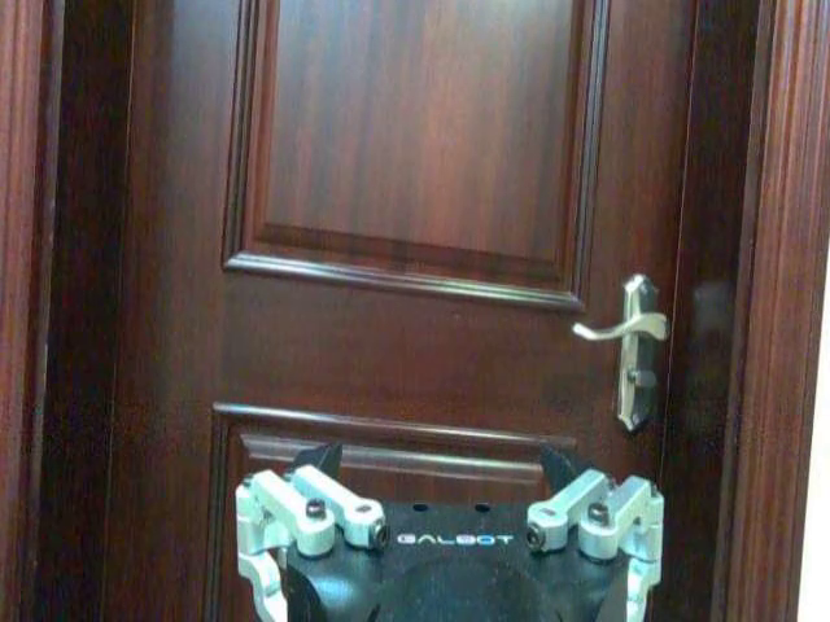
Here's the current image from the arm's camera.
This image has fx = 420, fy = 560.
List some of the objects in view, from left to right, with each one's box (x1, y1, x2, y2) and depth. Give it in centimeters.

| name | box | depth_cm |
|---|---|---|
| brown wooden door | [105, 0, 694, 619] | 49.9 |
| silver door handle | [572, 312, 669, 341] | 47.5 |

